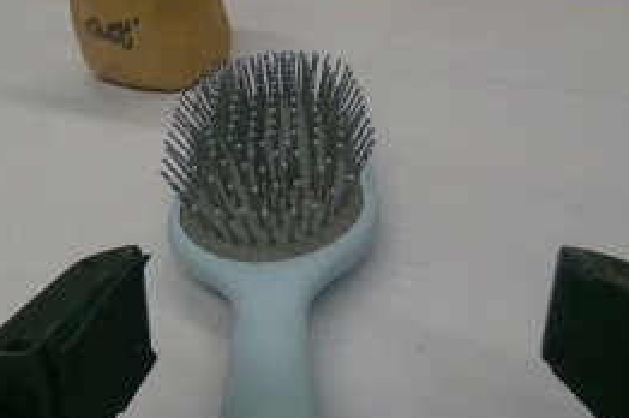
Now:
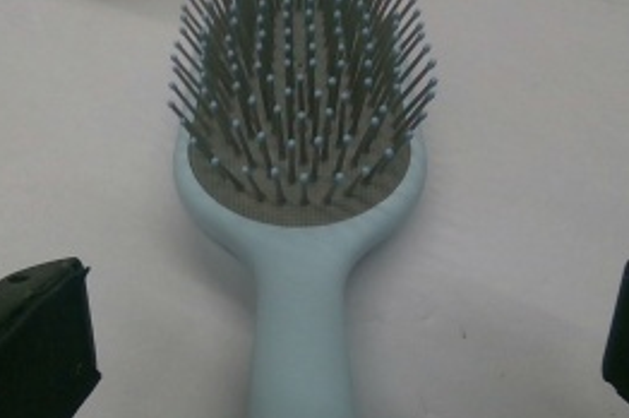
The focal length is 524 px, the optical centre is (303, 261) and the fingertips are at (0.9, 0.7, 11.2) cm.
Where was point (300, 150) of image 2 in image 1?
[265, 196]
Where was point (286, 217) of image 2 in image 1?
[258, 255]
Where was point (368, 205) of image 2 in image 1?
[327, 241]
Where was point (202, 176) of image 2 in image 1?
[190, 230]
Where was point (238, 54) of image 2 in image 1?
[215, 132]
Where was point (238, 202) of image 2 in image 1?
[219, 247]
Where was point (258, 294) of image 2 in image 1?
[234, 319]
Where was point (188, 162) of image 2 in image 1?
[179, 222]
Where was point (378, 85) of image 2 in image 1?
[326, 148]
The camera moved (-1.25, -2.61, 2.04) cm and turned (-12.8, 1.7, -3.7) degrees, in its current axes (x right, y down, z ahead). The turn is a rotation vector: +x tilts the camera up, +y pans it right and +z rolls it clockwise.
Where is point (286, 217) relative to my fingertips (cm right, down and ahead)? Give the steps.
Match in image 1: (258, 255)
Lens distortion: small
Without the rotation = (258, 255) rotated by (12.8, -1.7, 3.7) degrees = (245, 132)
Parallax in y = 132 − 217 = -85 px
Pixels from centre = 132 − 261 = -129 px
Depth = (focal length × move down − pixels from centre × move ahead) / parallax = (524 × (-2.61) − (-129) × 2.04) / (-85) = (-1367.64 − (-263.16)) / (-85) = -1104.48 / (-85) = 13.0 cm
Right of the camera = (x − centre x) × depth / focal length = (286 − 303) × 13.0 / 524 = -0.4 cm
Down from the camera = (y − centre y) × depth / focal length = (217 − 261) × 13.0 / 524 = -1.1 cm
Offset = (right, down, depth) − fingertips = (-0.4, -1.1, 13.0) − (0.9, 0.7, 11.2) = (-1.3, -1.8, 1.8) cm
Between the fingers? no
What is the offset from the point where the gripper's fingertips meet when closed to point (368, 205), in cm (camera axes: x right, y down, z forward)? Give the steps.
Match in image 1: (327, 241)
Lens distortion: small
Without the rotation = (327, 241) rotated by (12.8, -1.7, 3.7) degrees = (317, 122)
Parallax in y = 122 − 205 = -83 px
Pixels from centre = 122 − 261 = -139 px
Depth = (focal length × move down − pixels from centre × move ahead) / parallax = (524 × (-2.61) − (-139) × 2.04) / (-83) = (-1367.64 − (-283.56)) / (-83) = -1084.08 / (-83) = 13.1 cm
Right of the camera = (x − centre x) × depth / focal length = (368 − 303) × 13.1 / 524 = 1.6 cm
Down from the camera = (y − centre y) × depth / focal length = (205 − 261) × 13.1 / 524 = -1.4 cm
Offset = (right, down, depth) − fingertips = (1.6, -1.4, 13.1) − (0.9, 0.7, 11.2) = (0.7, -2.1, 1.9) cm
Between the fingers? no
